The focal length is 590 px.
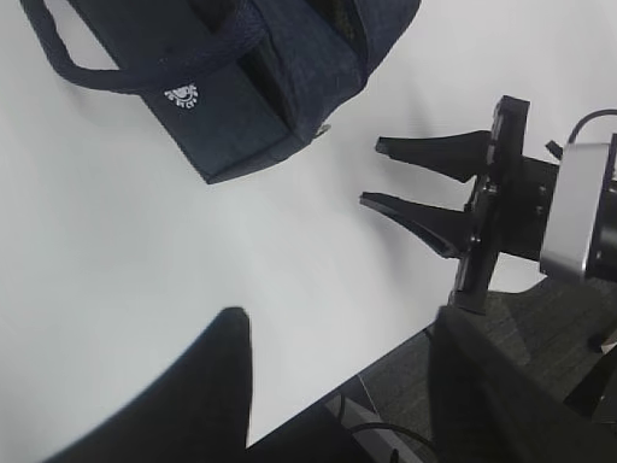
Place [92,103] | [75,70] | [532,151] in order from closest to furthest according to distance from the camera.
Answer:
[75,70] → [92,103] → [532,151]

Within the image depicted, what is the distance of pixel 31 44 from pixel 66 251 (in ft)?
0.46

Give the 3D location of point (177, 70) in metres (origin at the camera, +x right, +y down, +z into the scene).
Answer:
(-0.063, -0.078, 0.286)

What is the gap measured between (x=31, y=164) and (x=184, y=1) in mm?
162

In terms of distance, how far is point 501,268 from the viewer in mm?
567

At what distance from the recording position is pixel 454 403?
0.331 feet

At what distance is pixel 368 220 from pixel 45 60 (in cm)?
27.0

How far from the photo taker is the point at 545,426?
0.253 ft

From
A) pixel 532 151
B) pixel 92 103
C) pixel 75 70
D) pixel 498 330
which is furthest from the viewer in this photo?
pixel 498 330

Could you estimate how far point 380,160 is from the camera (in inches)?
20.15

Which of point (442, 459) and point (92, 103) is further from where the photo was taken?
point (92, 103)

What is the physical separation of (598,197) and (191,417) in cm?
28.4

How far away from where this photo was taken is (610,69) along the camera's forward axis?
0.65m

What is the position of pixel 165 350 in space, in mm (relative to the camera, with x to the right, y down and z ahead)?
(-99, 82, 426)

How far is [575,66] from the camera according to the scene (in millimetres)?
625

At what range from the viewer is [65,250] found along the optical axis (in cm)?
40.3

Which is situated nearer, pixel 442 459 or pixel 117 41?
pixel 442 459

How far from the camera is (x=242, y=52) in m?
0.28

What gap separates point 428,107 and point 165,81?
309 millimetres

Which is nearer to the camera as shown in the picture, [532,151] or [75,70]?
[75,70]

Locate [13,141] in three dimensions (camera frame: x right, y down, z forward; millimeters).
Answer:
(-191, -59, 392)

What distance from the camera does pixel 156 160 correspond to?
0.43 meters

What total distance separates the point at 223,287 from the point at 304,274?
6.6 cm
